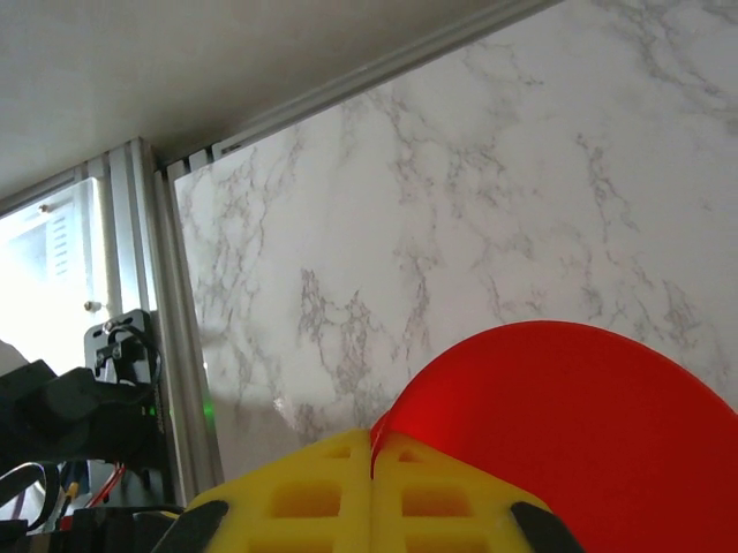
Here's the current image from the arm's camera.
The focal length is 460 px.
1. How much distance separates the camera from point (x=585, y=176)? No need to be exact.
approximately 37 cm
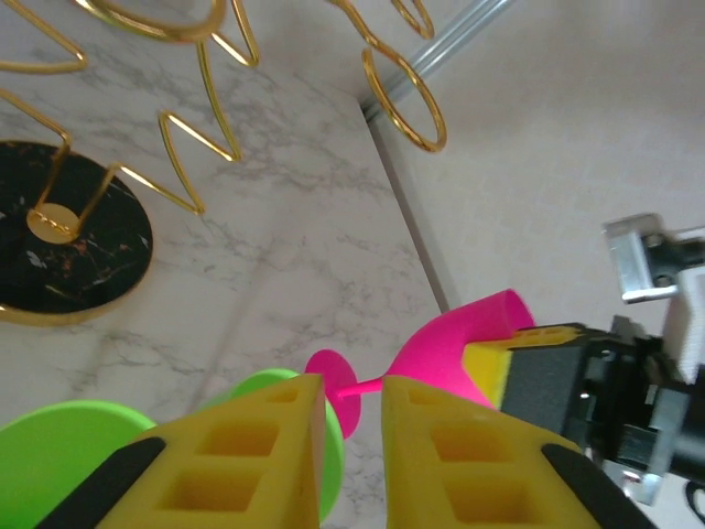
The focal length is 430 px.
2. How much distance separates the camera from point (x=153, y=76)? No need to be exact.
approximately 50 cm
